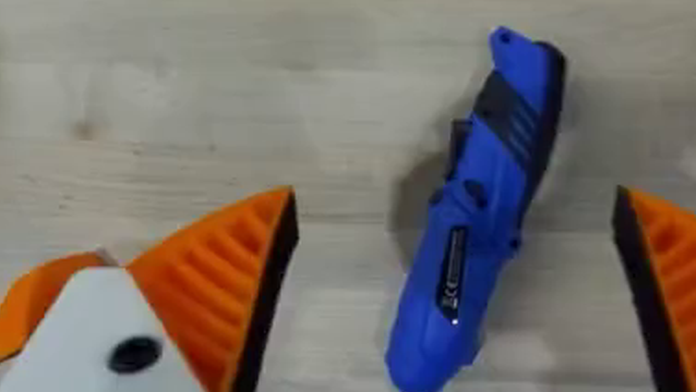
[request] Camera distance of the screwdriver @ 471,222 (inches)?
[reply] 13.8 inches.
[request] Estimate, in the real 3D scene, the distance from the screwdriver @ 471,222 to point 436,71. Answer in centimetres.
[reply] 9.6 centimetres.
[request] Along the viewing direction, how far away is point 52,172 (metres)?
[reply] 0.438 metres.
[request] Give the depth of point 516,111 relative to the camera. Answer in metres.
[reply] 0.346 metres.
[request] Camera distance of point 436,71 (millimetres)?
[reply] 389 millimetres.
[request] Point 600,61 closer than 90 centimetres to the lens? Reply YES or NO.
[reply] YES.
